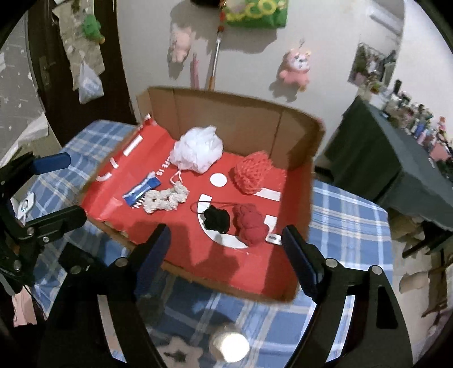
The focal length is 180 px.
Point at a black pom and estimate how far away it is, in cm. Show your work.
Pixel: (217, 219)
Edges: (204, 215), (230, 223)
Size in pixels = √((230 − 204)² + (223 − 215)²) = 27 px
Real size ≈ 4.0 cm
Depth = focal length × real size / size in pixels = 180 × 4.0 / 27 = 26.7 cm
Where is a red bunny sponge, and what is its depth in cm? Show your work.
Pixel: (254, 231)
Edges: (238, 227), (263, 221)
Size in pixels = √((263 − 238)² + (227 − 221)²) = 26 px
Real size ≈ 3.8 cm
Depth = focal length × real size / size in pixels = 180 × 3.8 / 26 = 26.3 cm
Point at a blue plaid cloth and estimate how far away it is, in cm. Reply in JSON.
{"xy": [350, 229], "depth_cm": 26.9}
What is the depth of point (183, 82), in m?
1.141
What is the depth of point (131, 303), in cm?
4.7
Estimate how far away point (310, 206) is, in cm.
21.2
